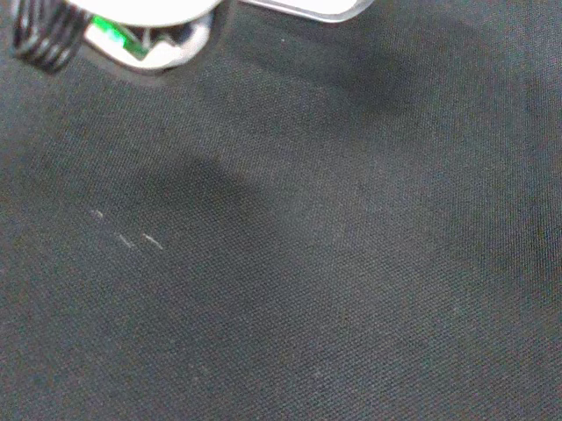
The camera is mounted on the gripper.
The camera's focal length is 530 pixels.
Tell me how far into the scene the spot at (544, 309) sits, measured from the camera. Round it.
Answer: The spot at (544, 309) sits about 14 cm away.
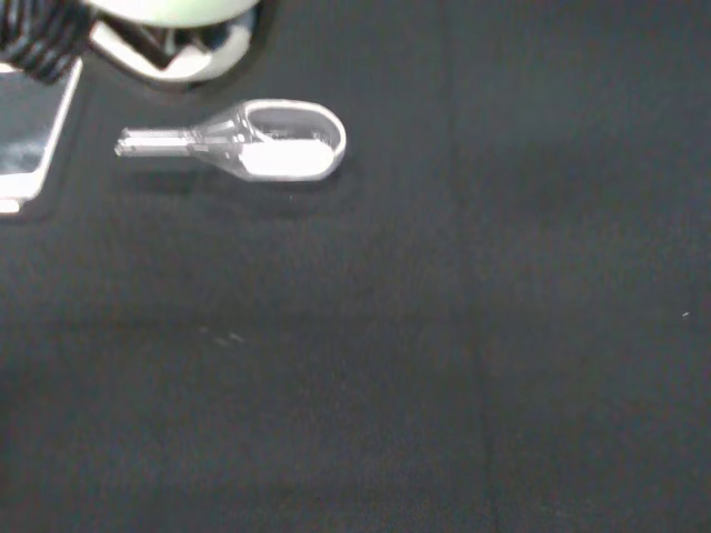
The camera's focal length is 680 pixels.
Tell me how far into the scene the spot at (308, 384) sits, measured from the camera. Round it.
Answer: The spot at (308, 384) sits about 27 cm away.
